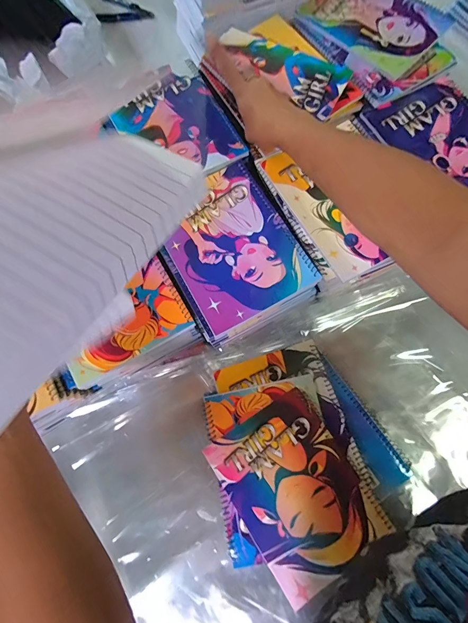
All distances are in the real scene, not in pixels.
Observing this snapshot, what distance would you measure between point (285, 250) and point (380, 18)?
0.419 meters

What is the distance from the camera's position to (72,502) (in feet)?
0.762

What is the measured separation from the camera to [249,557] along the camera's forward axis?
39.2cm

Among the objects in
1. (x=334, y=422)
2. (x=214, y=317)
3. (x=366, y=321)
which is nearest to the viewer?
(x=214, y=317)

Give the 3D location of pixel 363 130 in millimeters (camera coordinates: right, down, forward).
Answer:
(180, -251, 465)

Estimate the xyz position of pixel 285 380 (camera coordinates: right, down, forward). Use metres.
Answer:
(0.068, 0.092, 0.447)

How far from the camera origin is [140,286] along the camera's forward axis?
40.2 cm

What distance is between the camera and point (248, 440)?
41.9 cm

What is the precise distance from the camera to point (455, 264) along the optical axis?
0.238 m

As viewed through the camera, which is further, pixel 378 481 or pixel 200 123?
pixel 200 123

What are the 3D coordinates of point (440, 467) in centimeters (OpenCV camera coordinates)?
(26.4, 19.9, 42.7)

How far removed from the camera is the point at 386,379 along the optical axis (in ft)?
1.537

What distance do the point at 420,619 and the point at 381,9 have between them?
73.7 cm

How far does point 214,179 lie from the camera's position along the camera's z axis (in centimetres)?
44.7

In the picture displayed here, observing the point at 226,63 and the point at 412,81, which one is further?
the point at 412,81

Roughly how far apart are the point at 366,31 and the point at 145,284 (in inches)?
20.06

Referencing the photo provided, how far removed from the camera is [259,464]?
0.411 meters

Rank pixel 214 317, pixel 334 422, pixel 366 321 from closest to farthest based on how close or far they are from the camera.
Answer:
pixel 214 317 < pixel 334 422 < pixel 366 321

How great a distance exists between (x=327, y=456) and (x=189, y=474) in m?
0.178

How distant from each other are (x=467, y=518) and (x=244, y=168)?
16.98 inches

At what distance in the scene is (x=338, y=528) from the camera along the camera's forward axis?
15.34 inches

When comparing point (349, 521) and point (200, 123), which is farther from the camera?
point (200, 123)

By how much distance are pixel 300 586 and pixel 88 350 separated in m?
0.357
